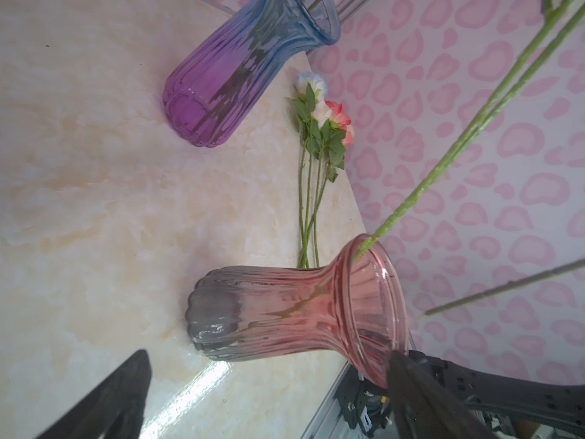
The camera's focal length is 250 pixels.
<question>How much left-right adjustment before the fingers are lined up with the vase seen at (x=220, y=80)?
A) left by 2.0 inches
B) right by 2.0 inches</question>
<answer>A)</answer>
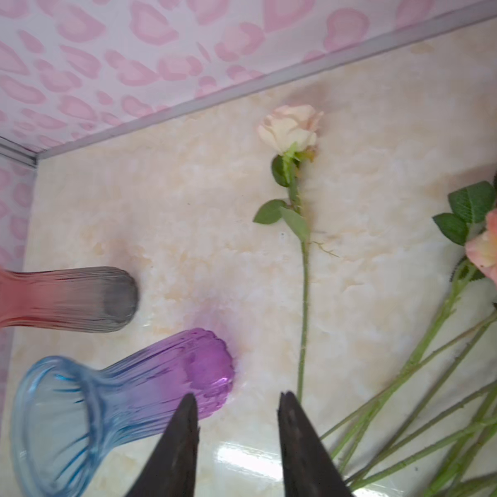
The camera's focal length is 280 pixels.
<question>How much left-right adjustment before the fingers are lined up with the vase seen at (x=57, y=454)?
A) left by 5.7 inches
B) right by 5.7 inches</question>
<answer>A)</answer>
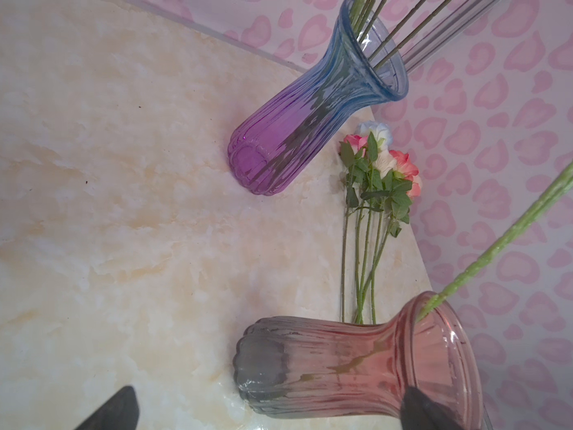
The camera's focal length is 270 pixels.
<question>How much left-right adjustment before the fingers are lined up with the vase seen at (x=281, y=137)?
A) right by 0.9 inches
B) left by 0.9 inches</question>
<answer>A)</answer>
